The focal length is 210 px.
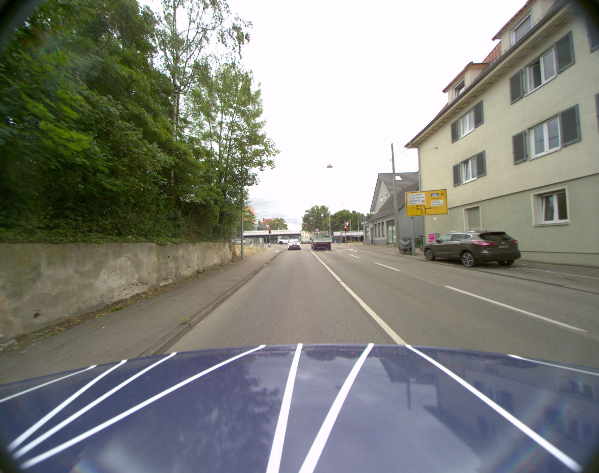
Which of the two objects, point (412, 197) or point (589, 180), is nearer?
point (589, 180)

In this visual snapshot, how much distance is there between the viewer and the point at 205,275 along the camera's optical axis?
9546 millimetres

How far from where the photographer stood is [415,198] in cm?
1435

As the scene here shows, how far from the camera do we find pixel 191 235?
9068mm

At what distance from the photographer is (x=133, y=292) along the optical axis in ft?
18.8

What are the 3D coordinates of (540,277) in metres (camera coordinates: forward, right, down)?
(6.97, 7.95, 1.29)

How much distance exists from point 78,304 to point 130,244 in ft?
6.17

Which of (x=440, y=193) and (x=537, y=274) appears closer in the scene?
(x=537, y=274)

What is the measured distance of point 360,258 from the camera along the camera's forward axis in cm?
1523

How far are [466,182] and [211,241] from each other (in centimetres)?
1565

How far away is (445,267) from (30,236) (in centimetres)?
1338

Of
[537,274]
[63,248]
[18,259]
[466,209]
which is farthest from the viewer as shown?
[466,209]

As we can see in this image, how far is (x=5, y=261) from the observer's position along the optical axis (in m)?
3.25

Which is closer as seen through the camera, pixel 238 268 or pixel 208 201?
pixel 208 201

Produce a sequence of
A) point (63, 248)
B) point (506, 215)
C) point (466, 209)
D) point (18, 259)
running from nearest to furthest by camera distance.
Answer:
point (18, 259), point (63, 248), point (506, 215), point (466, 209)

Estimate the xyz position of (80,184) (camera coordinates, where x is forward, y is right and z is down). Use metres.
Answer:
(4.54, -4.76, -1.18)

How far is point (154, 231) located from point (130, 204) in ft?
3.87

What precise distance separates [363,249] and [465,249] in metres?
14.9

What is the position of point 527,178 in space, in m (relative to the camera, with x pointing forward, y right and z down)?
(9.49, 10.22, -2.70)

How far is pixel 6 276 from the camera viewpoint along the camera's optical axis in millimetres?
3253

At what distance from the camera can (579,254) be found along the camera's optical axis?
7.89 meters

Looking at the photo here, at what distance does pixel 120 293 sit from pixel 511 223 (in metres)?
15.9

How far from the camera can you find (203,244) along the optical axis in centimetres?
1003
